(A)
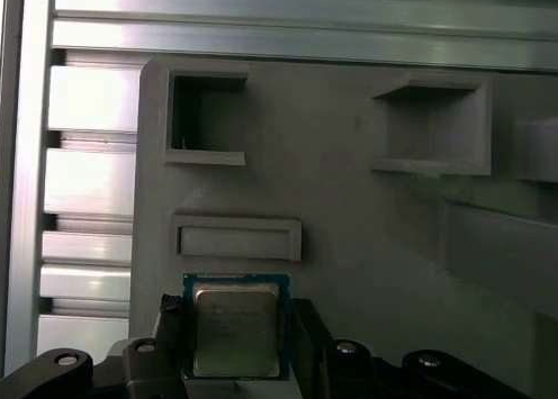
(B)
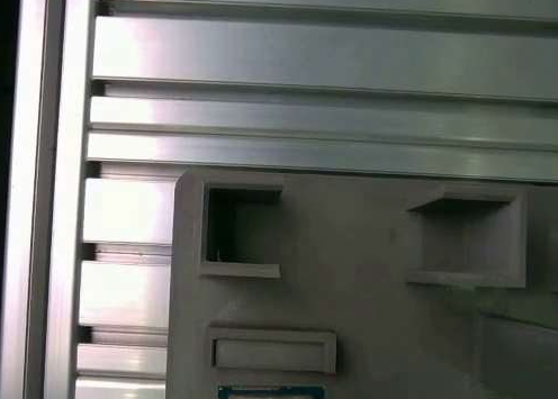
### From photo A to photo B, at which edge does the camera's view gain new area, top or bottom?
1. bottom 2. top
2

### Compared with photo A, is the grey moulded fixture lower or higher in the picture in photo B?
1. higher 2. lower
2

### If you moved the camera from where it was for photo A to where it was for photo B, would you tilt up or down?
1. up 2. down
1

